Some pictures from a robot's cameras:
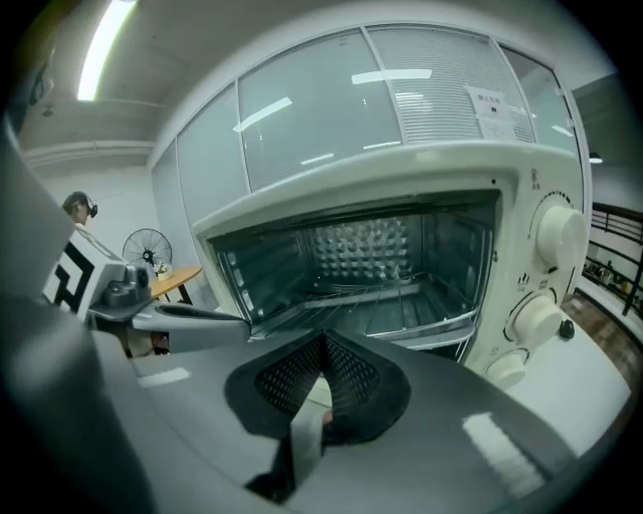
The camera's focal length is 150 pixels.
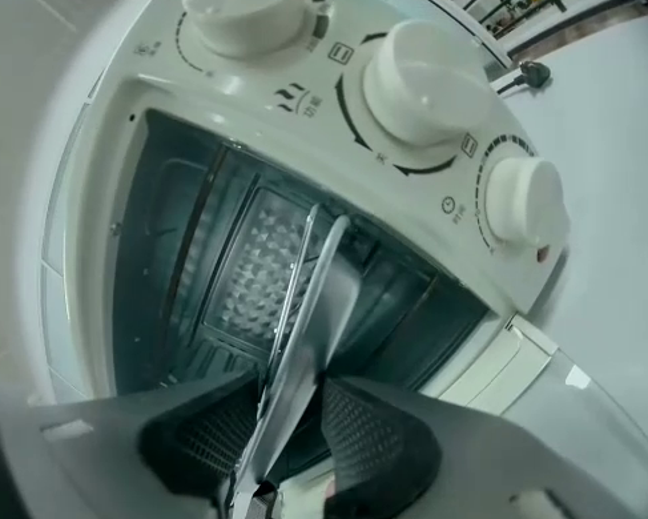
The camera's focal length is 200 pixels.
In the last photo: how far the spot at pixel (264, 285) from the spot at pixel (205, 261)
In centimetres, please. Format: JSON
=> {"answer_cm": 10.3}
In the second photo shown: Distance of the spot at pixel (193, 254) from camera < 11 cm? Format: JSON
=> {"answer": false}
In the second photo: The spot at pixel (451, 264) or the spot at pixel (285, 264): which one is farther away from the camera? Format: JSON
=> {"answer": "spot at pixel (285, 264)"}
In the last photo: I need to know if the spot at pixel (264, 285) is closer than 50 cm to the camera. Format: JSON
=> {"answer": true}
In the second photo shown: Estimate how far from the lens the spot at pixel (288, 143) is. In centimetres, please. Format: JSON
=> {"answer_cm": 5.9}
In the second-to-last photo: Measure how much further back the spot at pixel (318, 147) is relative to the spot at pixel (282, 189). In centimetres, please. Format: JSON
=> {"answer_cm": 68.8}
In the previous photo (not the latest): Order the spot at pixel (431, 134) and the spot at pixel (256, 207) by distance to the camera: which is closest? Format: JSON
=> {"answer": "spot at pixel (256, 207)"}
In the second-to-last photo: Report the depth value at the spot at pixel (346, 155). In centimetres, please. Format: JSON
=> {"answer_cm": 76.1}
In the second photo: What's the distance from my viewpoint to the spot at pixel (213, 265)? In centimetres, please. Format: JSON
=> {"answer_cm": 27.6}
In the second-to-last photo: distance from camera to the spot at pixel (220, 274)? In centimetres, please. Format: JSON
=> {"answer_cm": 20.6}
